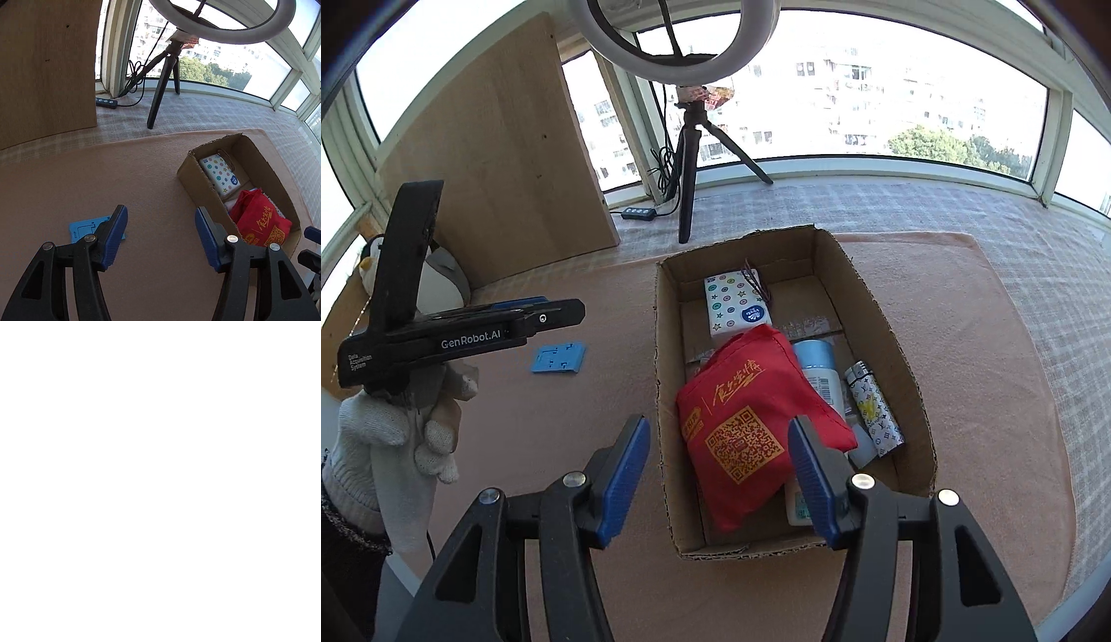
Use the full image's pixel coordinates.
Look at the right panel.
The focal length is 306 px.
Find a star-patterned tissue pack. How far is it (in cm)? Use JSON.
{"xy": [733, 306], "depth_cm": 27.1}
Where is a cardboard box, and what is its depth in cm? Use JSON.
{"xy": [861, 319], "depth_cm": 23.5}
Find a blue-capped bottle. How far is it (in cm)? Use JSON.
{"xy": [818, 366], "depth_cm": 22.5}
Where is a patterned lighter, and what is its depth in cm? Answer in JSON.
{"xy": [874, 415], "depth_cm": 20.2}
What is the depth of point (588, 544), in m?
0.06
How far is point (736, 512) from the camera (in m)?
0.17
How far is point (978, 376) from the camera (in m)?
0.22
